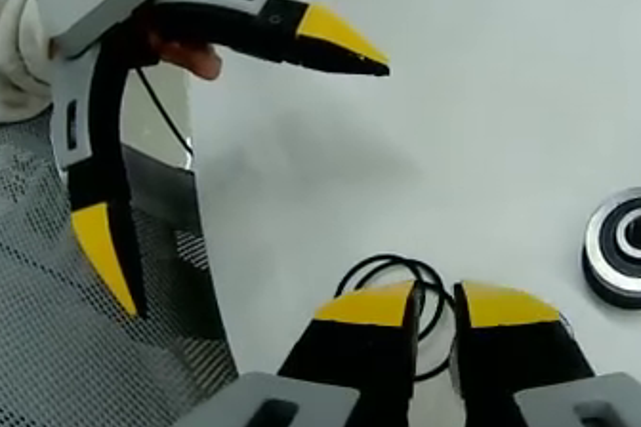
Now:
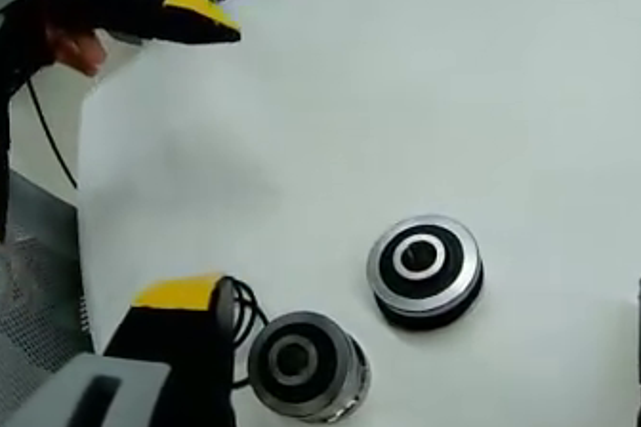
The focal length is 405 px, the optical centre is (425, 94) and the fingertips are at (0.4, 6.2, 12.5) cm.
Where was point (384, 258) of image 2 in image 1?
[604, 232]
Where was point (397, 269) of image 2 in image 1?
[620, 245]
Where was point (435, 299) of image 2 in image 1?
out of view
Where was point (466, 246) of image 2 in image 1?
out of view
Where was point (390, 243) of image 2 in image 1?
[609, 215]
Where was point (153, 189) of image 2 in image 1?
[276, 170]
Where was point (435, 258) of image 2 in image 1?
out of view
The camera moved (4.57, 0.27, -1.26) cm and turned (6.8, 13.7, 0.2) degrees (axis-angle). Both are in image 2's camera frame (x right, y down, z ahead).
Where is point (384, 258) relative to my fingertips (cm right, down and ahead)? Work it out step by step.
Same point in image 1: (604, 232)
Lens distortion: too large to triangulate
Depth by eye ≈ 13.9 cm
Right of the camera ≈ -1.5 cm
Down from the camera ≈ 6.0 cm
From the fingertips = (right, down, depth) - fingertips = (-1.5, 6.0, 13.9) - (0.4, 6.2, 12.5) = (-1.9, -0.2, 1.4) cm
Would closing now pinch that exact spot? maybe
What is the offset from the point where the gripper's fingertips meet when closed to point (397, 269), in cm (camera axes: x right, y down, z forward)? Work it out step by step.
Same point in image 1: (620, 245)
Lens distortion: too large to triangulate
Depth by eye ≈ 13.2 cm
Right of the camera ≈ -1.0 cm
Down from the camera ≈ 6.1 cm
From the fingertips = (right, down, depth) - fingertips = (-1.0, 6.1, 13.2) - (0.4, 6.2, 12.5) = (-1.4, -0.1, 0.7) cm
Would closing now pinch that exact spot? maybe
